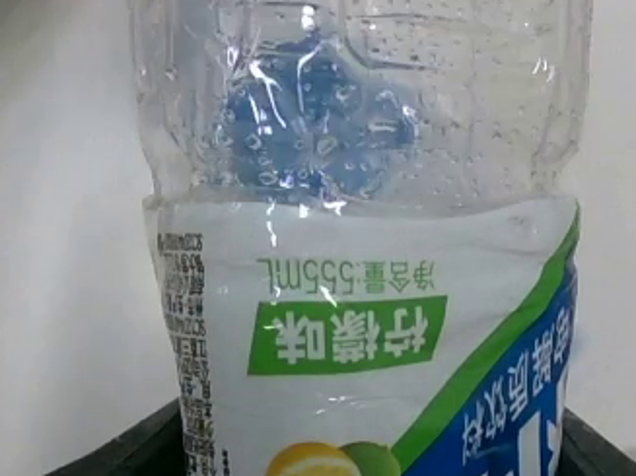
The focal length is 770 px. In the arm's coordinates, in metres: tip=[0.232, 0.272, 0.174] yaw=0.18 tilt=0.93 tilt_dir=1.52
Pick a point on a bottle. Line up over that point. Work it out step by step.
Bottle: pixel (364, 22)
Where the gripper would land: (370, 411)
Offset right in the picture ≈ 0.023 m
Offset up in the picture ≈ 0.119 m
Picture right, in the arm's axes = (cos(yaw), sin(yaw)) = (cos(0.18), sin(0.18)) = (0.984, 0.179)
Picture up, in the arm's axes = (-sin(yaw), cos(yaw)) = (-0.179, 0.984)
Move = offset right × picture right + offset up × picture up = 0.023 × (0.984, 0.179) + 0.119 × (-0.179, 0.984) = (0.001, 0.121) m
Goal = tip + move = (0.232, 0.272) + (0.001, 0.121) = (0.233, 0.393) m
Length of the move = √(0.001² + 0.121²) = 0.121 m
Already lined up (within 0.02 m)? 0.121 ≥ 0.02, so no
